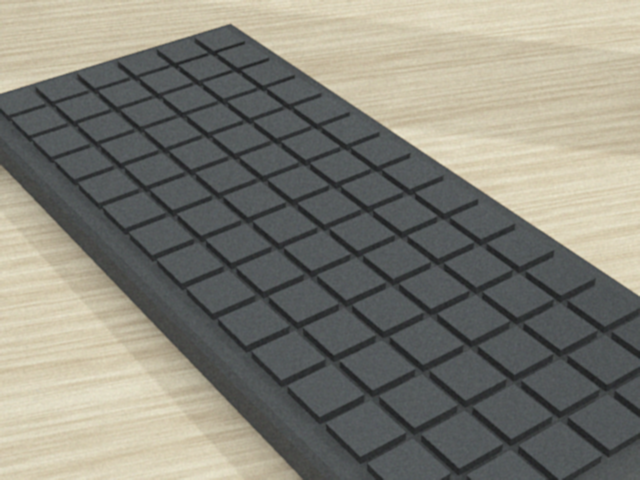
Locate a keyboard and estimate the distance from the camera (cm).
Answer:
[332, 270], 40.5 cm

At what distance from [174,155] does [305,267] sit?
0.278 feet

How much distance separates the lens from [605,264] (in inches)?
17.19

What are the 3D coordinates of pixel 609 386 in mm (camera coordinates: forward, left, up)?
(362, -85, -43)

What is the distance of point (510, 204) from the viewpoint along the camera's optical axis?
46.7cm

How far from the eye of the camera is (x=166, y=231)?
0.423 meters

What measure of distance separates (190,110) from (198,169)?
0.043m

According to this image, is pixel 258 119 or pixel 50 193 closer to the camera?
pixel 50 193

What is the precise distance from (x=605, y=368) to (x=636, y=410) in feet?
0.057

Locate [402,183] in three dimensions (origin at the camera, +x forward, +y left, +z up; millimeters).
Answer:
(448, -30, 20)

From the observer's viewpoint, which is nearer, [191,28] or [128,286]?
[128,286]

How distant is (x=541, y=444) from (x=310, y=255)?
0.356ft

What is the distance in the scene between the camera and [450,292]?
0.396m

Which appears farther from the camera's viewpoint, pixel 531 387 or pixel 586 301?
pixel 586 301

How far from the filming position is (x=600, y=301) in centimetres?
39.2

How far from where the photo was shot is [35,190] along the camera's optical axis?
0.460 m

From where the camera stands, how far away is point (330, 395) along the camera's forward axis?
357 millimetres

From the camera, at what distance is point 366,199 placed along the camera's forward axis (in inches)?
17.29
